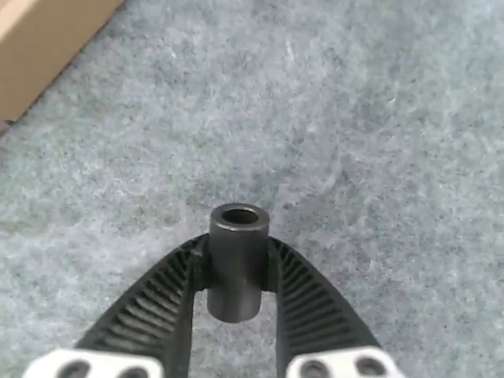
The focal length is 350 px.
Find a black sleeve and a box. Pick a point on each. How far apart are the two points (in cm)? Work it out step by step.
Black sleeve: at (237, 277), depth ≈ 11.5 cm
Box: at (35, 40), depth ≈ 11.4 cm
Gap in the image plane ≈ 10.0 cm
Depth gap = 11.5 - 11.4 = 0.1 cm
Distance = √(gap in the image plane² + depth gap²) = √(10.0² + 0.1²) = 10.0 cm
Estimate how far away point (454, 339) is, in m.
0.154
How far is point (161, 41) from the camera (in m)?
0.146
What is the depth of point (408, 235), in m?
0.153
